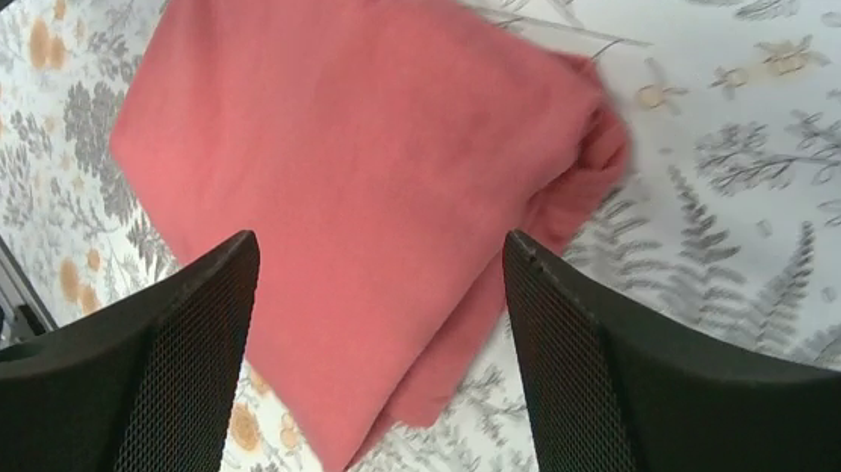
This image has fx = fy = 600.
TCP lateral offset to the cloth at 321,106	3 centimetres to the left
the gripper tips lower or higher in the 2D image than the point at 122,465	higher
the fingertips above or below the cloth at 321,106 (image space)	below
